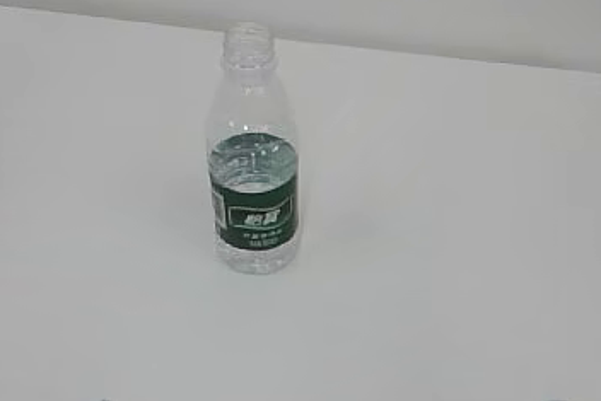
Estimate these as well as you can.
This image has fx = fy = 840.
I'd like to know the width of the bottle seen at (251, 130). 53 millimetres
What's the depth of the bottle seen at (251, 130) in this frame? 507 millimetres
